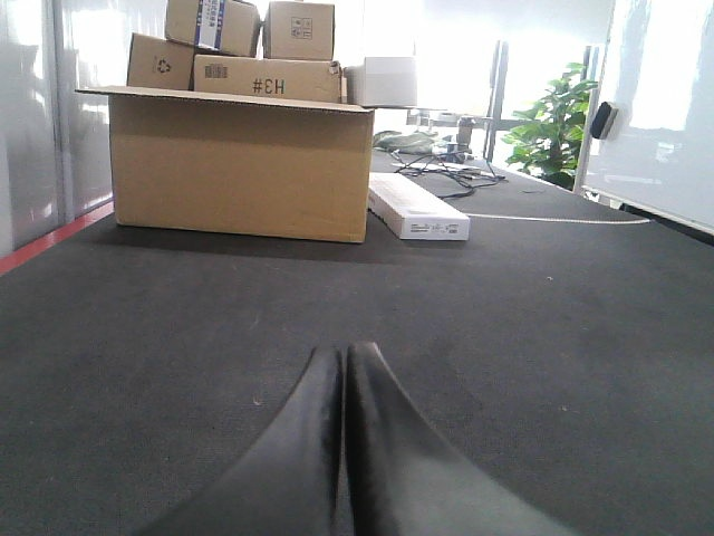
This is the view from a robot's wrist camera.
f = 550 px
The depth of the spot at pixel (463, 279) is 0.84 metres.
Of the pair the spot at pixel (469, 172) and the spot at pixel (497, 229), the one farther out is the spot at pixel (469, 172).
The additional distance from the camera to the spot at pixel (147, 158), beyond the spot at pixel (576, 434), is 0.48 metres.
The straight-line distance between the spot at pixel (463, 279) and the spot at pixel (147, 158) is 0.56 metres.
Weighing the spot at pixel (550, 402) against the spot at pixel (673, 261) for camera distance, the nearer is the spot at pixel (550, 402).
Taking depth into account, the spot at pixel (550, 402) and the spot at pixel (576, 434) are 0.05 metres apart.
